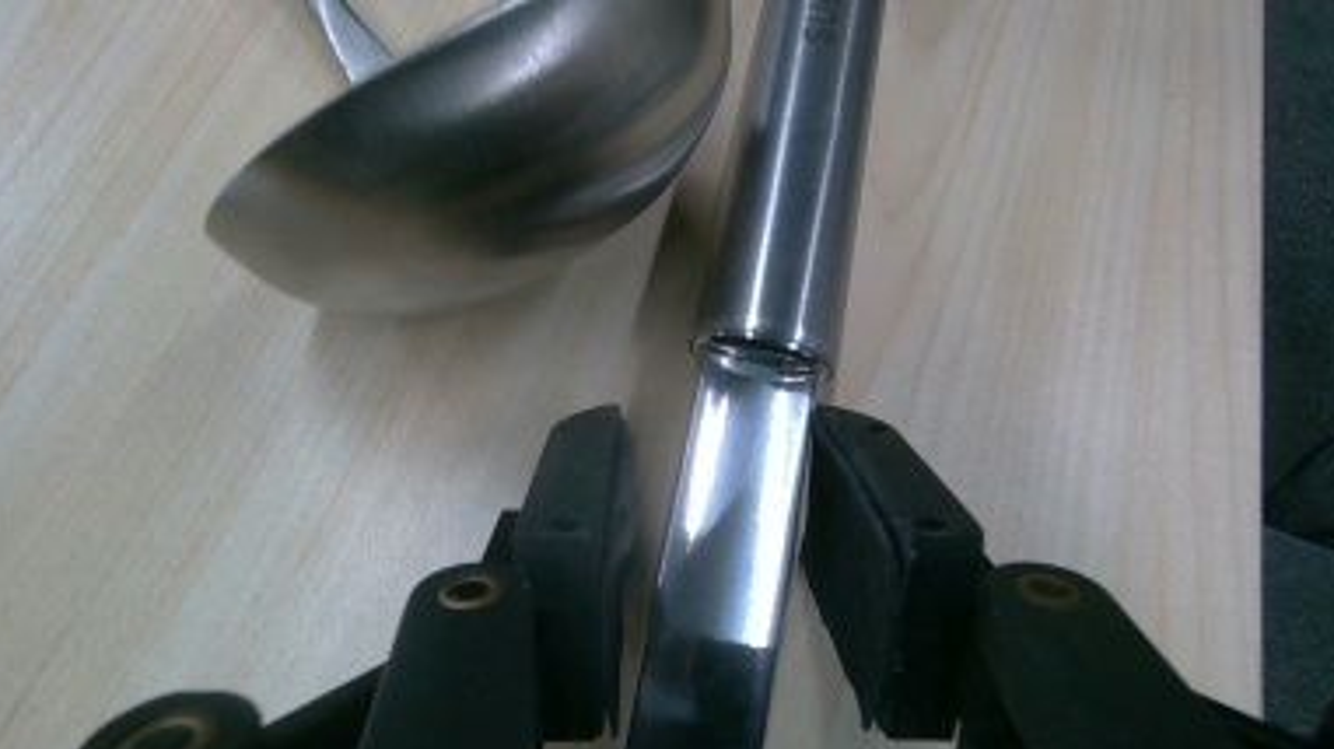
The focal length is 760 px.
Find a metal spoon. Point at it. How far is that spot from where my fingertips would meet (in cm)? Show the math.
Where the fingertips would meet: at (715, 464), depth ≈ 11.2 cm
Metal spoon: at (502, 141), depth ≈ 7.3 cm
Forward = object depth - fingertip depth = 7.3 - 11.2 = -3.9 cm
Right of the fingertips ≈ -2.4 cm
Down from the fingertips ≈ -3.3 cm
Distance = sqrt(forward^2 + right^2 + down^2) = sqrt((-3.9)^2 + (-2.4)^2 + (-3.3)^2) = 5.6 cm
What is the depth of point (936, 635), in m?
0.073
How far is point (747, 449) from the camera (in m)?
0.086
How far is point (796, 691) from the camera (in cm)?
10.5
